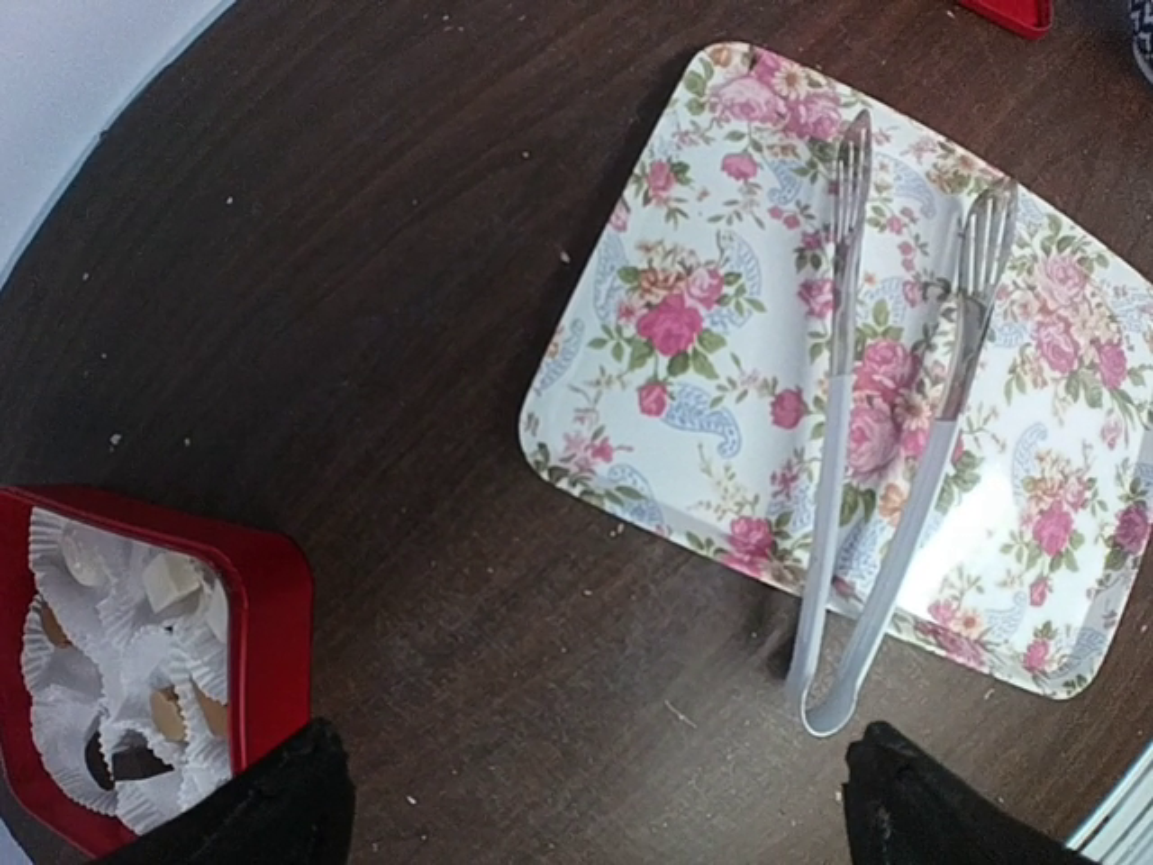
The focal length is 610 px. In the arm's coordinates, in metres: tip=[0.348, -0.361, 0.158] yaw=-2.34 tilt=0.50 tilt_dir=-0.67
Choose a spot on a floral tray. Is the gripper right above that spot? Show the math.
Floral tray: at (674, 404)
Spot straight below the gripper: (618, 610)
Error right in the image ~ 0.022 m
Error up in the image ~ 0.081 m
Image right, in the arm's axes = (cos(yaw), sin(yaw)) = (cos(-2.34), sin(-2.34)) = (-0.696, -0.718)
Image up, in the arm's axes = (-sin(yaw), cos(yaw)) = (0.718, -0.696)
Move = error right * image right + error up * image up = 0.022 * (-0.696, -0.718) + 0.081 * (0.718, -0.696) = (0.043, -0.072) m
New position = tip + move = (0.348, -0.361) + (0.043, -0.072) = (0.391, -0.433) m
Length of the move = sqrt(0.043**2 + (-0.072)**2) = 0.084 m
Lined up (within 0.02 m)? 0.084 >= 0.02, so no
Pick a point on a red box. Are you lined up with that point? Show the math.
Red box: at (262, 566)
Spot straight below the gripper: (618, 610)
Error right in the image ~ -0.138 m
Error up in the image ~ 0.016 m
Image right, in the arm's axes = (cos(yaw), sin(yaw)) = (cos(-2.34), sin(-2.34)) = (-0.696, -0.718)
Image up, in the arm's axes = (-sin(yaw), cos(yaw)) = (0.718, -0.696)
Move = error right * image right + error up * image up = -0.138 * (-0.696, -0.718) + 0.016 * (0.718, -0.696) = (0.108, 0.088) m
New position = tip + move = (0.348, -0.361) + (0.108, 0.088) = (0.456, -0.273) m
Length of the move = sqrt(0.108**2 + 0.088**2) = 0.139 m
Lined up (within 0.02 m)? 0.139 >= 0.02, so no
